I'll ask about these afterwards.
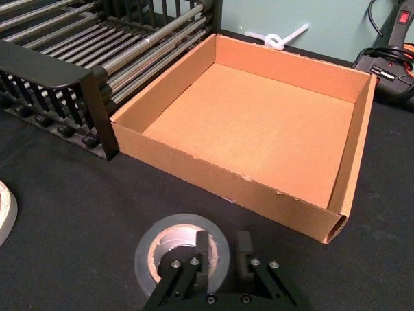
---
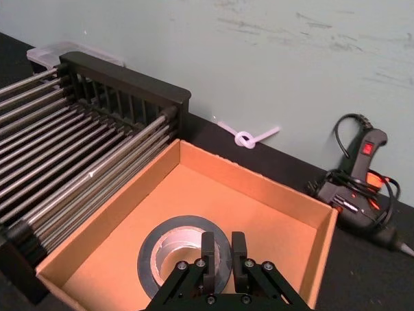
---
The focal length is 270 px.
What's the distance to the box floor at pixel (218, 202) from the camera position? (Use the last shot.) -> around 31.9 cm
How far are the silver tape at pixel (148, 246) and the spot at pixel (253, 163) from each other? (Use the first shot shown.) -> around 12.0 cm
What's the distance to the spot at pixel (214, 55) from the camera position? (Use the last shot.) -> around 37.4 cm
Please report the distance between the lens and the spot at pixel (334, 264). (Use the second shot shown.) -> around 27.0 cm
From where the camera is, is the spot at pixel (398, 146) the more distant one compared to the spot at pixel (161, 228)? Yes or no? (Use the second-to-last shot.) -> yes
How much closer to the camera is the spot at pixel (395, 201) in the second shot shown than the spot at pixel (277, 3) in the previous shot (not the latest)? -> 11.9 cm
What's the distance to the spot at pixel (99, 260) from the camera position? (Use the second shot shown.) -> around 25.9 cm
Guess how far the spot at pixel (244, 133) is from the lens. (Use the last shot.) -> around 39.9 cm
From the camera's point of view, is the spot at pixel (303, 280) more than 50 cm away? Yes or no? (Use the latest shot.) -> no
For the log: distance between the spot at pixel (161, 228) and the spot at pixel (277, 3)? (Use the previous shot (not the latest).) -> around 36.3 cm
